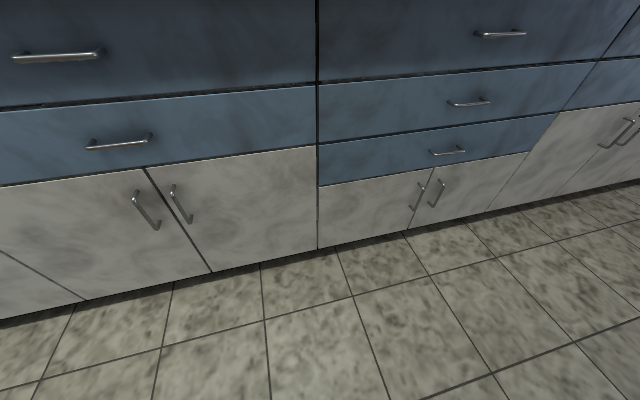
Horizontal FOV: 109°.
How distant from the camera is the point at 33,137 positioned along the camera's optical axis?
0.419 m

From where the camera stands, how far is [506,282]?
910 millimetres

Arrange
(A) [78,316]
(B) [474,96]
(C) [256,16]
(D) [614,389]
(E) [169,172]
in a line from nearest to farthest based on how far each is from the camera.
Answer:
(C) [256,16] → (E) [169,172] → (B) [474,96] → (D) [614,389] → (A) [78,316]

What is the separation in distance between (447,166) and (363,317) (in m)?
0.598

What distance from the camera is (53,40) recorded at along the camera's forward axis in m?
0.343

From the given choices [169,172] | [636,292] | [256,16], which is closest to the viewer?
[256,16]

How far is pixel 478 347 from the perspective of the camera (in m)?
0.750

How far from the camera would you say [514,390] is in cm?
67.3

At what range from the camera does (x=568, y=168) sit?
3.240 feet

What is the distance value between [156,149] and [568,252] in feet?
5.159

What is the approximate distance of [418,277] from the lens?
92.4 cm

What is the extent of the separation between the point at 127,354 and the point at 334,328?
66.8cm

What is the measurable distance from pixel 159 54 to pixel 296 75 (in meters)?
0.235

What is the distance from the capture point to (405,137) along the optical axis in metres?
0.642

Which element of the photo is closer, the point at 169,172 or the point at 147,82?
the point at 147,82

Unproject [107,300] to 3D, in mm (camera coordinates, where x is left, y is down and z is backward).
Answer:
(788, 373, -852)

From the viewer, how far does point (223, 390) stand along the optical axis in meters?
0.670

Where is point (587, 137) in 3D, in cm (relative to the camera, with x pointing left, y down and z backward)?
(-101.0, -23.6, -86.7)

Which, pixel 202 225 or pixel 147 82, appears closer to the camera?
pixel 147 82

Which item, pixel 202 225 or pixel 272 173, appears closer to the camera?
pixel 272 173

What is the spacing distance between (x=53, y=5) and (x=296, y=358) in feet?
3.026

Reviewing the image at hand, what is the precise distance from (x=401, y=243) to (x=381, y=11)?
861 mm

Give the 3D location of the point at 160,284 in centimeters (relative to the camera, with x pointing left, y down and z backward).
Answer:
(62.0, 32.9, -89.2)
